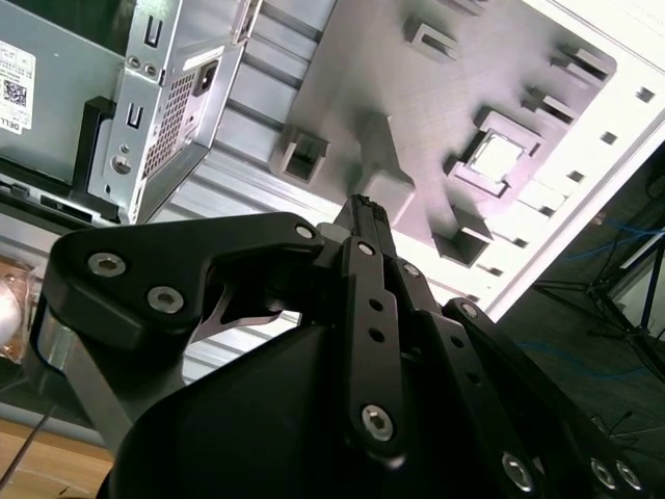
Identify whichever of pixel 417,83 and pixel 627,244 lies farther from the camera.
Pixel 627,244.

Identify whichever of pixel 308,22 and pixel 277,146 lies farther from the camera.
Pixel 277,146.

Identify whichever of pixel 392,192 and pixel 532,115 lies farther from the camera.
Pixel 532,115.

How far away from the viewer does pixel 505,183 sit in inches?
Around 14.4 inches.

Q: distance between pixel 505,183 and pixel 392,192 in inches?
Around 7.3 inches.

